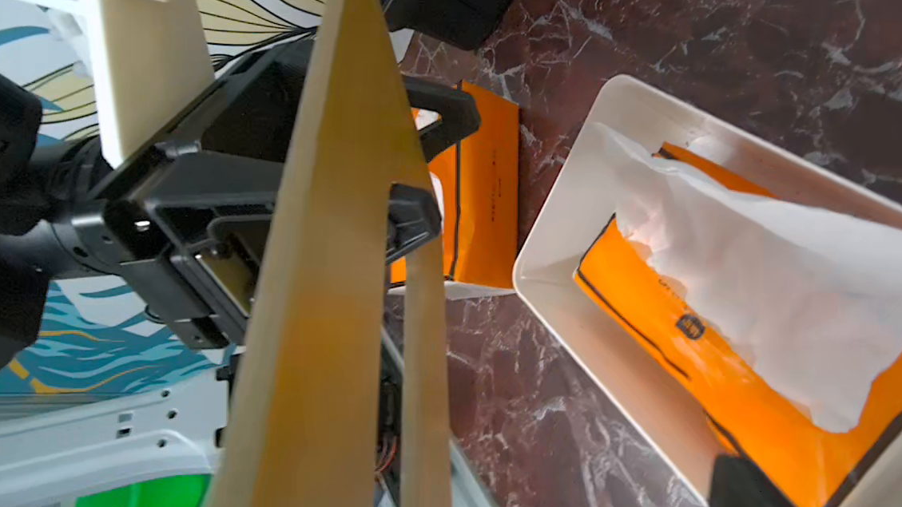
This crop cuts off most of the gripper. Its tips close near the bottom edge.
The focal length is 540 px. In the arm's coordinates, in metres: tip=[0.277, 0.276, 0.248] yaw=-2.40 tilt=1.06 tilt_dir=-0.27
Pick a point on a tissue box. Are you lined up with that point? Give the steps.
Tissue box: pixel (790, 433)
Spot straight below the gripper: (812, 444)
Error right in the image ~ -0.007 m
Error up in the image ~ 0.004 m
Image right, in the arm's axes = (cos(yaw), sin(yaw)) = (cos(-2.40), sin(-2.40)) = (-0.737, -0.675)
Image up, in the arm's axes = (-sin(yaw), cos(yaw)) = (0.675, -0.737)
Move = error right * image right + error up * image up = -0.007 * (-0.737, -0.675) + 0.004 * (0.675, -0.737) = (0.008, 0.002) m
Goal = tip + move = (0.277, 0.276) + (0.008, 0.002) = (0.285, 0.278) m
Length of the move = sqrt(0.008**2 + 0.002**2) = 0.008 m
Lined up (within 0.02 m)? 0.008 < 0.02, so yes
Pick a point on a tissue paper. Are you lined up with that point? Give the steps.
Tissue paper: pixel (787, 279)
Spot straight below the gripper: (812, 444)
Error right in the image ~ 0.002 m
Error up in the image ~ 0.057 m
Image right, in the arm's axes = (cos(yaw), sin(yaw)) = (cos(-2.40), sin(-2.40)) = (-0.737, -0.675)
Image up, in the arm's axes = (-sin(yaw), cos(yaw)) = (0.675, -0.737)
Move = error right * image right + error up * image up = 0.002 * (-0.737, -0.675) + 0.057 * (0.675, -0.737) = (0.037, -0.043) m
Goal = tip + move = (0.277, 0.276) + (0.037, -0.043) = (0.314, 0.233) m
Length of the move = sqrt(0.037**2 + (-0.043)**2) = 0.057 m
Lined up (within 0.02 m)? 0.057 >= 0.02, so no
